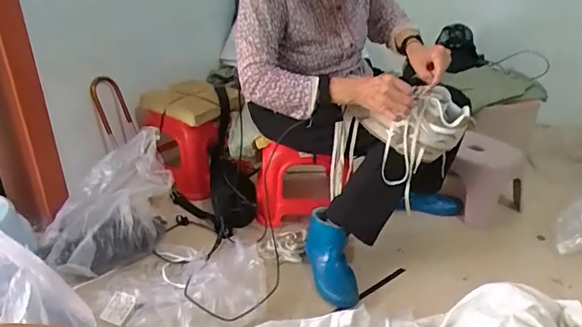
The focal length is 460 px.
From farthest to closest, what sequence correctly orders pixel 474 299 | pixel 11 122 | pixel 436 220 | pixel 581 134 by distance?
pixel 581 134
pixel 436 220
pixel 11 122
pixel 474 299

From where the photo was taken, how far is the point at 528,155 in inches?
63.63

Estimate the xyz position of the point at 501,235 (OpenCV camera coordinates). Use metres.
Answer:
(0.580, 0.198, 1.261)

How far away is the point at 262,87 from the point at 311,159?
0.35m

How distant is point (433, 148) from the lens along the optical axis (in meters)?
1.01

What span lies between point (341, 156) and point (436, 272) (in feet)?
1.29

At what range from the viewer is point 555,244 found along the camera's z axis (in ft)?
4.02

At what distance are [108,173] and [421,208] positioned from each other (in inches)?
36.12

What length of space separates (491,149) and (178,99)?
1.01 meters

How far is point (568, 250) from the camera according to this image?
3.965 ft

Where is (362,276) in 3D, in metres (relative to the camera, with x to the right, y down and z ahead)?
(0.192, 0.303, 1.223)

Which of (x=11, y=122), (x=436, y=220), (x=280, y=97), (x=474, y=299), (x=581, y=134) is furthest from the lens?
(x=581, y=134)

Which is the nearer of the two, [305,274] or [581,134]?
[305,274]

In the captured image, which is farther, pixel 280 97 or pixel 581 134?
pixel 581 134

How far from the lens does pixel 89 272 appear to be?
3.730 ft

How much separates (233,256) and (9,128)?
647 mm

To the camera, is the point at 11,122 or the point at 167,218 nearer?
the point at 11,122

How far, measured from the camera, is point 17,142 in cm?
116.6

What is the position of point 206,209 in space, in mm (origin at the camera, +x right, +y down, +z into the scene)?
(-269, 146, 1456)

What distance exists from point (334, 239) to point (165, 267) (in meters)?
0.44

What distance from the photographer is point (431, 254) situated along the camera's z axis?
4.076 feet

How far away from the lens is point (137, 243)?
119.6 cm

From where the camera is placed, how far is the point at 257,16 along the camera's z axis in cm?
99.1
